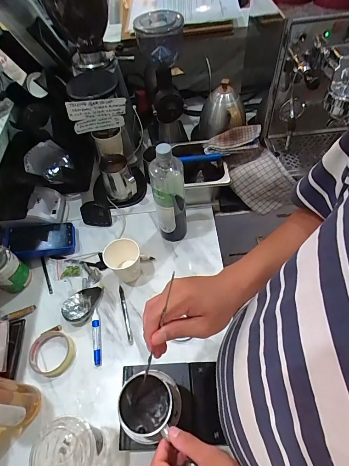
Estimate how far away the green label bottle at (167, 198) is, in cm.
64.2
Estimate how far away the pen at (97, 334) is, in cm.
61.0
